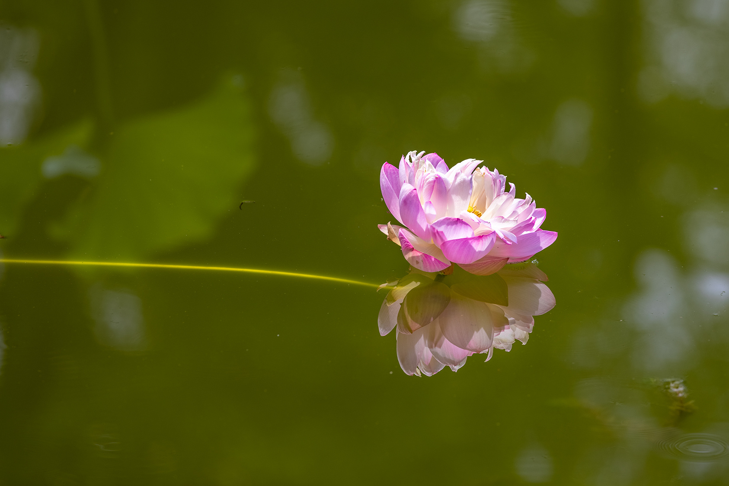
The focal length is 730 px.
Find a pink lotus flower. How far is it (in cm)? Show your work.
Pixel: (458, 215)
Endpoints: (380, 187), (549, 245)
Span in the image = √((549 - 380)² + (245 - 187)²) = 179 px
Actual span ≈ 15.1 cm
Depth = focal length · actual span / span in the image = 730 · 15.1 / 179 = 61.6 cm
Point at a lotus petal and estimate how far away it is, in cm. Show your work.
Pixel: (524, 245)
Endpoints: (489, 256), (556, 236)
Span in the image = √((556 - 489)² + (256 - 236)²) = 70 px
Actual span ≈ 5.9 cm
Depth = focal length · actual span / span in the image = 730 · 5.9 / 70 = 61.5 cm
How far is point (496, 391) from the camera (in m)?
0.560
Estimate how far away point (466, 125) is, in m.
0.867
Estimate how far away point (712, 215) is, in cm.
73.7
